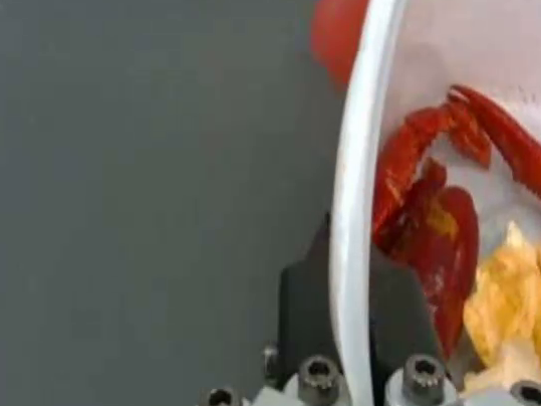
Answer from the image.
If you measured from the camera, would the surface at (73,25) or the surface at (401,167) be closer?
1: the surface at (73,25) 2: the surface at (401,167)
2
please estimate depth for the surface at (154,260)
1: 13.5 inches 2: 7.7 inches
2
Estimate the distance between the camera and the surface at (144,23).
1: 10.6 inches 2: 6.7 inches
1
Quick one: depth of the surface at (46,89)?
1: 8.8 inches 2: 14.7 inches
1
In this picture, how far from the camera is the surface at (35,19)?
1: 6.5 inches 2: 9.6 inches
2
